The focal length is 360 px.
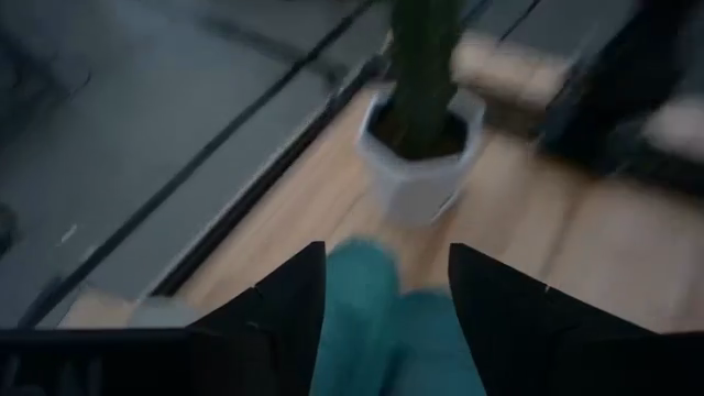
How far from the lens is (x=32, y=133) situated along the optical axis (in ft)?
6.380

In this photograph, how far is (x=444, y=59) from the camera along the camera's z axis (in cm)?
32.9

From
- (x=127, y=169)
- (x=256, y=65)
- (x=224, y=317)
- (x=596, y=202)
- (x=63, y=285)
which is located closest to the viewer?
(x=224, y=317)

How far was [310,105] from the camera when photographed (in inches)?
74.07

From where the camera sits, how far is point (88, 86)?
215.0 centimetres

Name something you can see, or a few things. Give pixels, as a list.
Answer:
- teal slide (385, 331)

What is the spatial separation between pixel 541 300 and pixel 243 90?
2135 mm

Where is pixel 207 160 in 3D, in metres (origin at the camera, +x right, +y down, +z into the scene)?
(-0.716, -0.202, 1.731)

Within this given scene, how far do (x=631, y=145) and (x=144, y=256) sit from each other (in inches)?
64.59

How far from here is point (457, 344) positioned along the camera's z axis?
0.226 m

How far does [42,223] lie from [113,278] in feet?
1.742

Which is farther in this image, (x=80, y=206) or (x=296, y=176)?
(x=80, y=206)

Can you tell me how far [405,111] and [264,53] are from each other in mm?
2071

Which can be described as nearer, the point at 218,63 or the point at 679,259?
the point at 679,259

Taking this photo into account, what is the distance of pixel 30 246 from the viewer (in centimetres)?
156.7

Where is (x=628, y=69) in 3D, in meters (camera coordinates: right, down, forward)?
(0.313, -0.150, 0.402)

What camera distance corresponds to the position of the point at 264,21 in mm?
2473

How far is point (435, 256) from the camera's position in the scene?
463 millimetres
